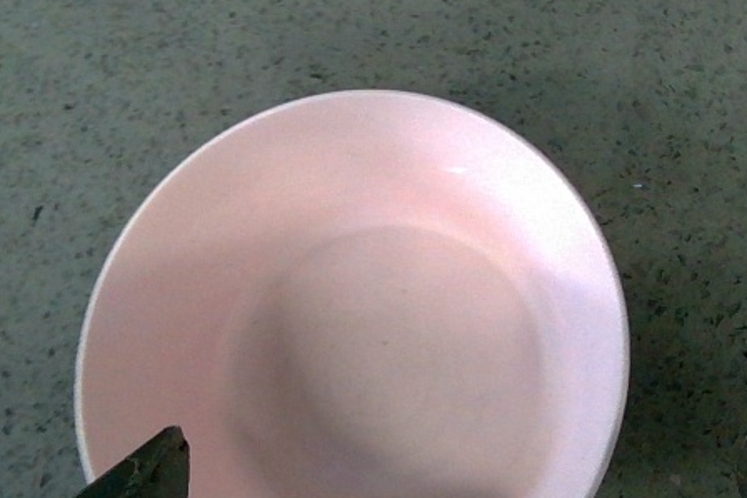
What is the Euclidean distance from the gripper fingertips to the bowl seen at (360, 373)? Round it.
3in
